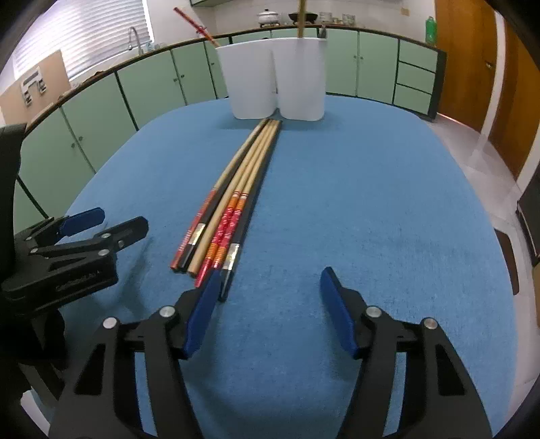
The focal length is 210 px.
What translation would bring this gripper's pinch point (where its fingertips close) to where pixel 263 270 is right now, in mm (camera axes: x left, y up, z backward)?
(6, 4, -2)

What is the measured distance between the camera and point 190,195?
0.611 feet

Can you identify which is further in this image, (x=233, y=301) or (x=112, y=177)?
(x=112, y=177)

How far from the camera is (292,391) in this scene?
0.267ft

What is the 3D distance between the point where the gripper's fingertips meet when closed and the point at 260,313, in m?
0.025

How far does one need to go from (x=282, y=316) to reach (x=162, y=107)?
167.2 centimetres

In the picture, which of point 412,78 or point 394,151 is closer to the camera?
point 394,151

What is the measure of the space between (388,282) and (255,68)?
28.0 centimetres

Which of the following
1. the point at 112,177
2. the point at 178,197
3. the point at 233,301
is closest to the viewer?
the point at 233,301

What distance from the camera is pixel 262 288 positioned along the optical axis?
0.123 m

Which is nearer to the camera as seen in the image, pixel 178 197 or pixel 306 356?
pixel 306 356

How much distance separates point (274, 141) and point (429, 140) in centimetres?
23.4

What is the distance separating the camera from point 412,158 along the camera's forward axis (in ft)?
0.640

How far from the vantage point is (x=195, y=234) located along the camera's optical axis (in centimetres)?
14.9

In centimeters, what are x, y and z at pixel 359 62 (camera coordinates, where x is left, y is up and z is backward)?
(-80.4, 142.2, -133.2)

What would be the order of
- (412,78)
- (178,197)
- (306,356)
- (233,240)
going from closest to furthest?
1. (306,356)
2. (233,240)
3. (178,197)
4. (412,78)

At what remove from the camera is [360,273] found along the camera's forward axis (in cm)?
12.2

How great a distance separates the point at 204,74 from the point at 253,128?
1.809m

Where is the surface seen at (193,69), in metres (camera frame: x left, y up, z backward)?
(0.661, 1.298, -1.340)

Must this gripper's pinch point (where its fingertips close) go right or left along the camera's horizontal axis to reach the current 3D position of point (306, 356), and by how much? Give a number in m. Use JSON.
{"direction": "right", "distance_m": 0.019}

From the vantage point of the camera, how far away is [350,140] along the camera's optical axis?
22.2 cm

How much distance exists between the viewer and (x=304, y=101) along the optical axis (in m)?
0.244

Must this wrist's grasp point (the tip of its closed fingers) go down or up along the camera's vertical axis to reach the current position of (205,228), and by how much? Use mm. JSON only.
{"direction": "up", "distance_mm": 30}

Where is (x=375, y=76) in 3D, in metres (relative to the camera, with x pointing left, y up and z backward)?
(-0.951, 1.315, -1.367)

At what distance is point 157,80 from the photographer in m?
1.087

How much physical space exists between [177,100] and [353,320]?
178.8cm

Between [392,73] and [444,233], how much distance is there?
1980 millimetres
